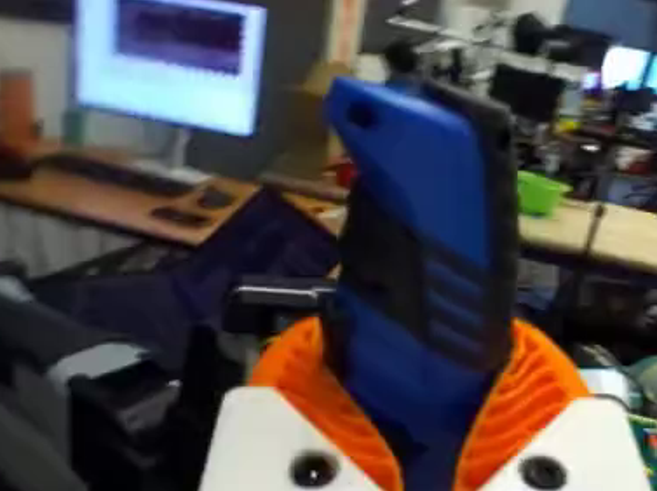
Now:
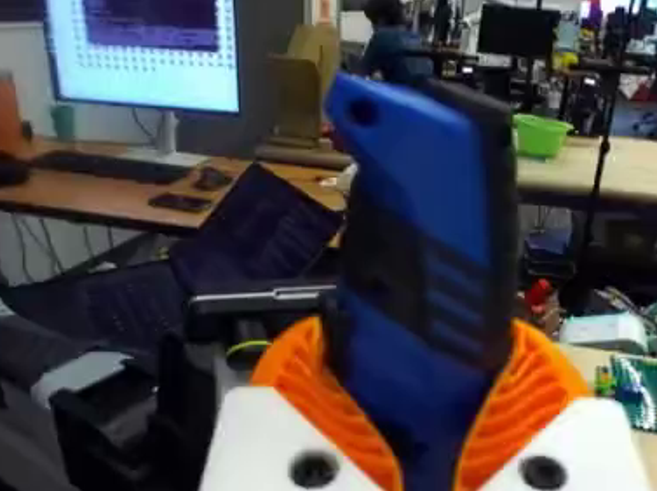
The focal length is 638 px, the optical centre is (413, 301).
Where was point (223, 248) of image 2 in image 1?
[228, 264]
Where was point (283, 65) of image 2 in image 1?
[298, 95]
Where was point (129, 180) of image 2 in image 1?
[133, 189]
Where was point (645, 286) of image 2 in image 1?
[628, 348]
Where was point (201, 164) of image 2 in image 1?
[205, 182]
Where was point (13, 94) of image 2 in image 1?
[29, 93]
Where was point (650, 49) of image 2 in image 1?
[648, 126]
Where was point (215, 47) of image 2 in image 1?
[236, 71]
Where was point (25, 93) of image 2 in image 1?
[41, 93]
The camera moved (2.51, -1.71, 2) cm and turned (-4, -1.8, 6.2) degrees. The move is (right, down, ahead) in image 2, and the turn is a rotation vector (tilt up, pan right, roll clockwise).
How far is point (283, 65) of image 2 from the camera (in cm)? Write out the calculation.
In image 1: (298, 95)
Lens distortion: small
Corrected for the turn = (298, 95) rotated by (4, 1.8, -6.2) degrees = (292, 59)
Parallax in x = 292 − 283 = 9 px, too small to triangulate
Estimated depth ≈ 227.9 cm
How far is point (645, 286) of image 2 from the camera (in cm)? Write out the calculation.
In image 1: (628, 348)
Lens distortion: small
Corrected for the turn = (628, 348) rotated by (4, 1.8, -6.2) degrees = (652, 279)
Parallax in x = 652 − 645 = 7 px, too small to triangulate
Estimated depth ≈ 246.5 cm
